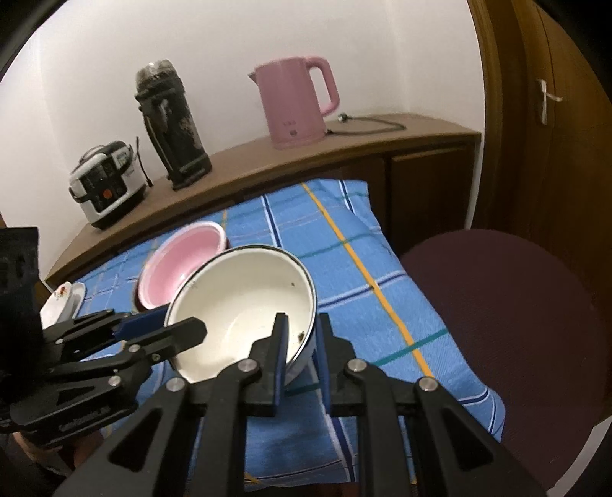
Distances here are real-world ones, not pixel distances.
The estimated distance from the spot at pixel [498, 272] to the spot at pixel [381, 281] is 32.9 cm.
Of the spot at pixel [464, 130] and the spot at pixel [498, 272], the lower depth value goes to the spot at pixel [498, 272].
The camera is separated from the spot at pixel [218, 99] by 62.1 cm.
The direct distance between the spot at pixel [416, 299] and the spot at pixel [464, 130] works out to 62.2 cm.
